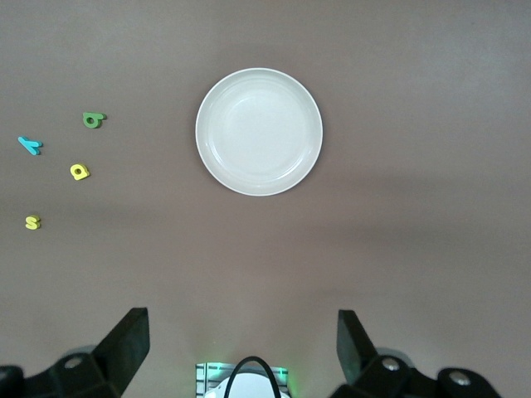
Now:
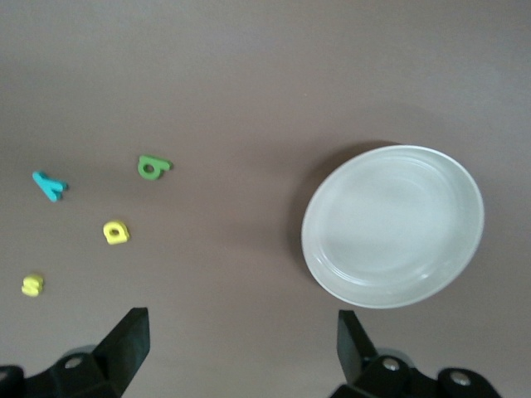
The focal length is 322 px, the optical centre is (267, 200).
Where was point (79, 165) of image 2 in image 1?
[46, 127]
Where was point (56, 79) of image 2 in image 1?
[21, 70]
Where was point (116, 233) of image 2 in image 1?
[79, 171]
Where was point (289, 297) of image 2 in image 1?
[209, 202]
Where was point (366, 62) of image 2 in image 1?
[212, 20]
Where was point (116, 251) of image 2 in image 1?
[82, 184]
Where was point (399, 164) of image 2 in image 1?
[254, 85]
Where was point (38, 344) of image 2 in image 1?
[45, 269]
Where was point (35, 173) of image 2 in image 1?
[19, 138]
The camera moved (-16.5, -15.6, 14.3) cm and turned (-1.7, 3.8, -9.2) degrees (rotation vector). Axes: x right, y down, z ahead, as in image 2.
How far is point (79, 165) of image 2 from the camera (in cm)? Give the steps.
In image 1: (46, 127)
Lens distortion: small
Without the rotation = (46, 127) rotated by (1.7, -3.8, 9.2) degrees = (27, 75)
Shift in y = 75 - 165 = -90 px
Pixels from centre = 75 - 200 = -125 px
Depth = (focal length * move down - pixels from centre * move ahead) / shift = (322 * (-15.6) - (-125) * 14.3) / (-90) = (-5023.2 - (-1787.5)) / (-90) = -3235.7 / (-90) = 36.0 cm
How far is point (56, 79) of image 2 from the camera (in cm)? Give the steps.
In image 1: (21, 70)
Lens distortion: small
Without the rotation = (21, 70) rotated by (1.7, -3.8, 9.2) degrees = (8, 9)
Shift in y = 9 - 79 = -70 px
Pixels from centre = 9 - 200 = -191 px
Depth = (focal length * move down - pixels from centre * move ahead) / shift = (322 * (-15.6) - (-191) * 14.3) / (-70) = (-5023.2 - (-2731.3)) / (-70) = -2291.9 / (-70) = 32.7 cm
